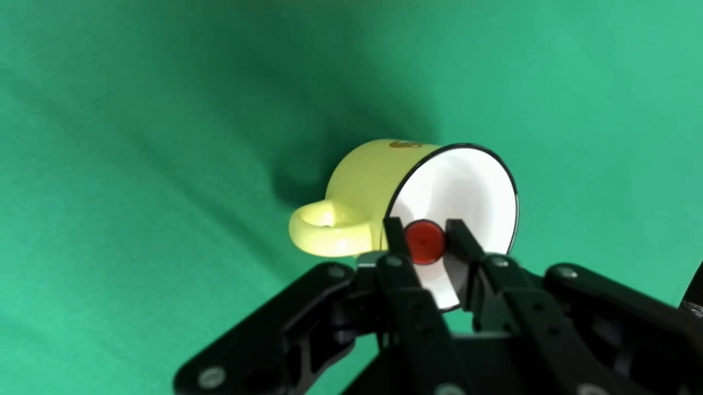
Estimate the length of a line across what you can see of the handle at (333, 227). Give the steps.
Real span: about 4.5 cm
Edge pixels: (289, 231), (370, 224)
Apparent span = sqrt((370 - 289)^2 + (231 - 224)^2) = 81 px
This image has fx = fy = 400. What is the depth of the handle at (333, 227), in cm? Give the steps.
Depth = focal length * real span / apparent span = 400 * 4.5 / 81 = 22.2 cm
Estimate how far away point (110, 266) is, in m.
0.22
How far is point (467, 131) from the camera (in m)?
0.32
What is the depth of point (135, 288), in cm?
22.8
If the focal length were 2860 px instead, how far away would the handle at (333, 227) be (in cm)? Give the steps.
Depth = focal length * real span / apparent span = 2860 * 4.5 / 81 = 158.9 cm
